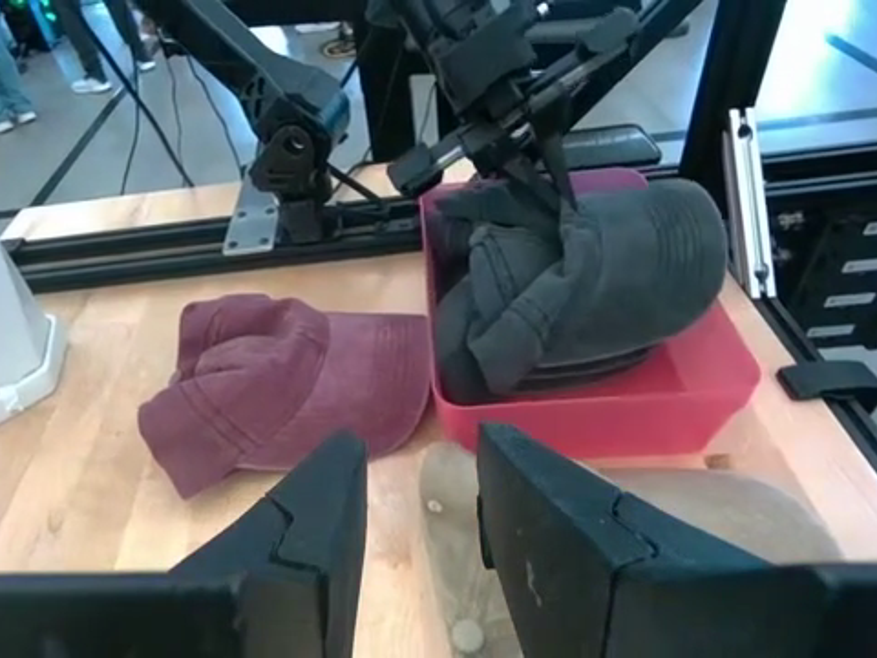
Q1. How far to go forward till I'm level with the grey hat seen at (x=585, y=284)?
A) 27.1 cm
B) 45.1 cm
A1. A

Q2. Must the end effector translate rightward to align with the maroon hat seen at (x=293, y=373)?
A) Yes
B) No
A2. B

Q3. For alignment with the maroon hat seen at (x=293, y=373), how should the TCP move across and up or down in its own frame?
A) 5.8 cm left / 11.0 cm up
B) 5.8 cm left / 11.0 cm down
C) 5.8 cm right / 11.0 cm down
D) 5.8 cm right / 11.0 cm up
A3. B

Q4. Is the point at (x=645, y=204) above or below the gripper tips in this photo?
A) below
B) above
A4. B

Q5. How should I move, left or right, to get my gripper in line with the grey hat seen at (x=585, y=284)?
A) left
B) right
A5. B

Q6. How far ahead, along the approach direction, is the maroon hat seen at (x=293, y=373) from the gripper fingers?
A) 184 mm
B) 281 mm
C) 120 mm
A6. B

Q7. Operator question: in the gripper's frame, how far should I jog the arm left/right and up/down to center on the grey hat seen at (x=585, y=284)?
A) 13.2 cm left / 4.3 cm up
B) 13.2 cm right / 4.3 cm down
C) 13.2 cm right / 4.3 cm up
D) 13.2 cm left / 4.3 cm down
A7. B

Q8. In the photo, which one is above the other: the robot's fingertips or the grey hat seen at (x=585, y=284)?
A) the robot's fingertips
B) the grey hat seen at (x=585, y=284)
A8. B

